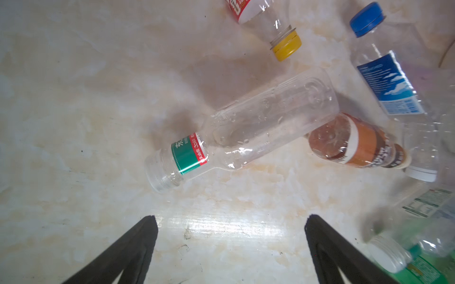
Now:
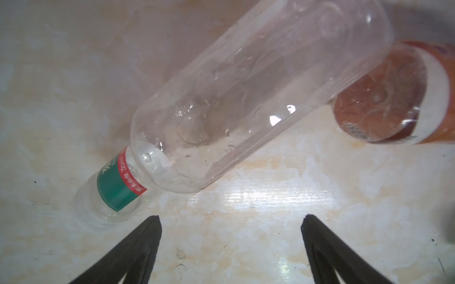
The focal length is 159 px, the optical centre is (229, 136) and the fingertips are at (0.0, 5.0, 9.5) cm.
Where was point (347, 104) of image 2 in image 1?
[316, 137]
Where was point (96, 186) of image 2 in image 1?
[171, 154]
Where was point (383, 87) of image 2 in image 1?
[333, 131]
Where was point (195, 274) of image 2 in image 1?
[195, 256]
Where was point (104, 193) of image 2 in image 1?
[178, 160]
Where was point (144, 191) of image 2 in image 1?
[204, 163]
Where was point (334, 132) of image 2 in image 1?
[306, 155]
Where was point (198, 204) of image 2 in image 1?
[212, 192]
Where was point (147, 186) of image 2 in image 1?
[208, 160]
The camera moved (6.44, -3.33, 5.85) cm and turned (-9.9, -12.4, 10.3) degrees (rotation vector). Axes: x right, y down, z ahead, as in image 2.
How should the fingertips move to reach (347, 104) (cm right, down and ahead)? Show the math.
Same point in image 1: (316, 137)
Lens distortion: small
With the camera's turn undone = (316, 137) rotated by (9.9, 12.4, -10.3) degrees = (366, 85)
Parallax in x = 366 - 347 = 19 px
Pixels from centre = 366 - 229 = 137 px
Depth = (focal length × move right - pixels from centre × move ahead) / parallax = (159 × 6.44 - 137 × 5.85) / 19 = (1023.96 - 801.45) / 19 = 222.51 / 19 = 11.7 cm
Right of the camera = (x - centre x) × depth / focal length = (347 - 229) × 11.7 / 159 = 8.7 cm
Down from the camera = (y - centre y) × depth / focal length = (104 - 136) × 11.7 / 159 = -2.4 cm
From the fingertips = (right, down, depth) - fingertips = (8.7, -2.4, 11.7) - (0.0, 5.0, 9.5) = (8.7, -7.4, 2.2) cm
Would the fingertips close on that exact spot? no
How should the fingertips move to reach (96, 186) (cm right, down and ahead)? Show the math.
Same point in image 1: (171, 154)
Lens distortion: small
With the camera's turn undone = (171, 154) rotated by (9.9, 12.4, -10.3) degrees = (209, 133)
Parallax in x = 209 - 96 = 113 px
Pixels from centre = 209 - 229 = -20 px
Depth = (focal length × move right - pixels from centre × move ahead) / parallax = (159 × 6.44 - (-20) × 5.85) / 113 = (1023.96 - (-117)) / 113 = 1140.96 / 113 = 10.1 cm
Right of the camera ≈ -8.5 cm
Down from the camera ≈ 3.0 cm
From the fingertips = (right, down, depth) - fingertips = (-8.5, 3.0, 10.1) - (0.0, 5.0, 9.5) = (-8.5, -2.0, 0.6) cm
Would the fingertips close on that exact spot? no
